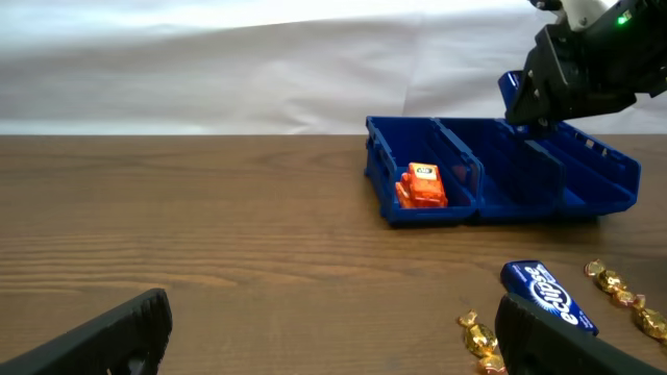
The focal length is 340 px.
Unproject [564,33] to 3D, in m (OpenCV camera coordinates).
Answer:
(0.202, -0.131, 0.284)

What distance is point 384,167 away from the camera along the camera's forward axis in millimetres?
406

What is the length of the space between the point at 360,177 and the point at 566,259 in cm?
26.8

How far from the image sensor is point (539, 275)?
0.306 metres

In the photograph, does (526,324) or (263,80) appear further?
(263,80)

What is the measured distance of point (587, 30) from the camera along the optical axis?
27.7cm

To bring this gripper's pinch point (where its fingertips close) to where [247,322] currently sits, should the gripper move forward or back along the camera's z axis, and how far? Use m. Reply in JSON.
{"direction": "forward", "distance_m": 0.189}

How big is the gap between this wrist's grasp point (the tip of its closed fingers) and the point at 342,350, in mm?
195

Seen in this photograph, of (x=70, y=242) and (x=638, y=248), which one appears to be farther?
(x=638, y=248)

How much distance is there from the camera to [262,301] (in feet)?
0.999

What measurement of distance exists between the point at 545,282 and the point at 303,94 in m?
0.437

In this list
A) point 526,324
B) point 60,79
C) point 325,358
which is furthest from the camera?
point 60,79

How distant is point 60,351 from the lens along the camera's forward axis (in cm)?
6.4

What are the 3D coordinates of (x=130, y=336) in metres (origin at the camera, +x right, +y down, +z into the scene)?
(-0.048, 0.037, 0.082)

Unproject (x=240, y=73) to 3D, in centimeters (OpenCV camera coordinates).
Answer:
(-14.0, -18.8, 55.1)

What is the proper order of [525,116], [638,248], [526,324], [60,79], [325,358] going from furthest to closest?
[60,79] → [638,248] → [525,116] → [325,358] → [526,324]

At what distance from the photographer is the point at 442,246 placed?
0.375m

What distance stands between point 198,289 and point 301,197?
7.13 inches

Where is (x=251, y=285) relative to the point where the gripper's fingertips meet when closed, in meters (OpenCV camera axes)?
(-0.071, 0.057, 0.223)

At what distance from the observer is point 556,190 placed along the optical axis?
38.5cm

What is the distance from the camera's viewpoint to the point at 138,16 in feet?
1.645

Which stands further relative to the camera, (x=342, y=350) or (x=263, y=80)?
(x=263, y=80)

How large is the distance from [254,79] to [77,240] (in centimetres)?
34.1

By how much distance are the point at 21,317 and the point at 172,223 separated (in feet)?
0.497

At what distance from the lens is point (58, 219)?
0.390m

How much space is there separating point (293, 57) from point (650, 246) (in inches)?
21.04

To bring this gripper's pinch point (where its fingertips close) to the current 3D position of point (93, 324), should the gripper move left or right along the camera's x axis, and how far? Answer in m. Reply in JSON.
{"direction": "left", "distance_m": 0.052}
